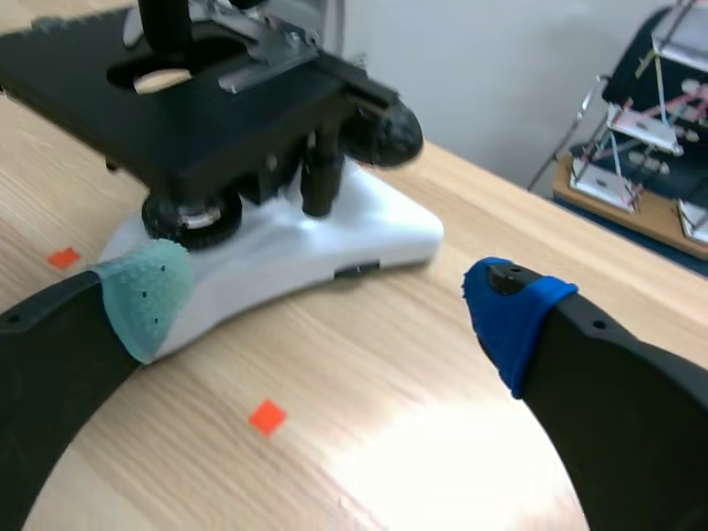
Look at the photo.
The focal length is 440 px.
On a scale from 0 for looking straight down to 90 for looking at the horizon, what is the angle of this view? about 42°
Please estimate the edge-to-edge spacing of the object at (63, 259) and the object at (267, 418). about 19.7 cm
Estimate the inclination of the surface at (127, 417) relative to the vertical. about 90°
